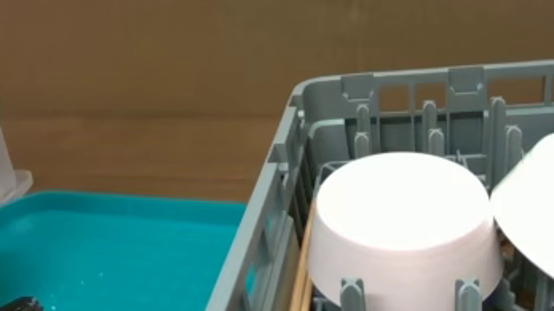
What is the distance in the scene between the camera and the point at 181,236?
44.6cm

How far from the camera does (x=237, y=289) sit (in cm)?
23.7

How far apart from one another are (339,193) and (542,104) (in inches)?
9.51

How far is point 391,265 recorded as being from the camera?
0.26m

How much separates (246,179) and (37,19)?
1.373 feet

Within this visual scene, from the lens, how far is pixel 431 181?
29.9 cm

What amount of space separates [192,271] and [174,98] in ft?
1.16

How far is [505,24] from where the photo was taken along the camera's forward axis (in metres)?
0.53

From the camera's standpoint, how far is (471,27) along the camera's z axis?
53.9 centimetres

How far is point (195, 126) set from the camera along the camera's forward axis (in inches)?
26.40

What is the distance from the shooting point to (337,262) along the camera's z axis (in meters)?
0.28

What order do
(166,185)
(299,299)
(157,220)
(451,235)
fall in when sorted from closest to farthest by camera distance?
(451,235) < (299,299) < (157,220) < (166,185)

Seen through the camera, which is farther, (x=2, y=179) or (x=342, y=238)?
(x=2, y=179)

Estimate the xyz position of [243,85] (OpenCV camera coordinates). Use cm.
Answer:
(-4.2, -9.0, 66.0)

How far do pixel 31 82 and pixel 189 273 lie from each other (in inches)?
20.57

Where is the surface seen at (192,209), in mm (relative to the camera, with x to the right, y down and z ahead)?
(-75, 48, 466)

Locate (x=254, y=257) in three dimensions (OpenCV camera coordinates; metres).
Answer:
(-0.012, 0.056, 0.287)

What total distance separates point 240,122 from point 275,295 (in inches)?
15.49

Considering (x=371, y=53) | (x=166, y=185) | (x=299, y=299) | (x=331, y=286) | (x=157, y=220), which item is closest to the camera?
(x=331, y=286)

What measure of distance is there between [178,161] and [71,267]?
186 millimetres

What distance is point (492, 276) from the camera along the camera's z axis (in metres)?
0.28

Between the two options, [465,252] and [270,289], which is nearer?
[465,252]

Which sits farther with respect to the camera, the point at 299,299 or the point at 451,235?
the point at 299,299
